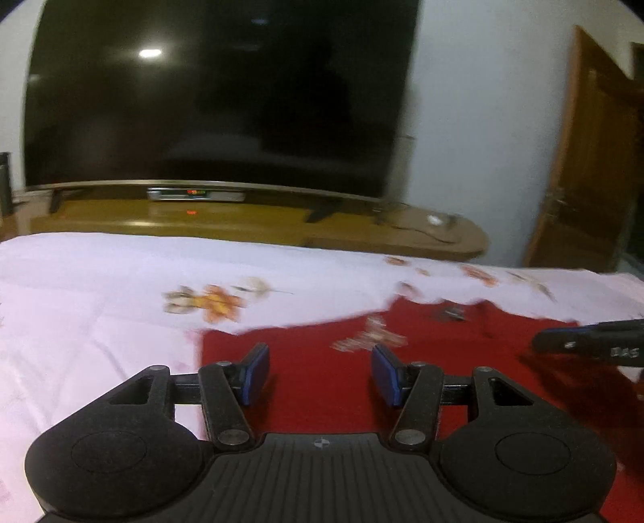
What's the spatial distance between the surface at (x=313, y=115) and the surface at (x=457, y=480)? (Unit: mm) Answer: That's roughly 800 mm.
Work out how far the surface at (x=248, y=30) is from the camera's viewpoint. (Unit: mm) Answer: The camera is 547 mm from the surface at (x=248, y=30).
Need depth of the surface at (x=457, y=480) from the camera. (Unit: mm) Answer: It's roughly 45 mm from the lens.
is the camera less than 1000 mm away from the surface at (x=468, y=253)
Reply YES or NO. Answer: YES
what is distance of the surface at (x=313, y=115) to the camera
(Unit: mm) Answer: The camera is 699 mm from the surface at (x=313, y=115).
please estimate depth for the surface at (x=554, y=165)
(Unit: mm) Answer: It's about 1094 mm away.
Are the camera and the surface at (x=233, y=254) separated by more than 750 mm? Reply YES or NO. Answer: NO
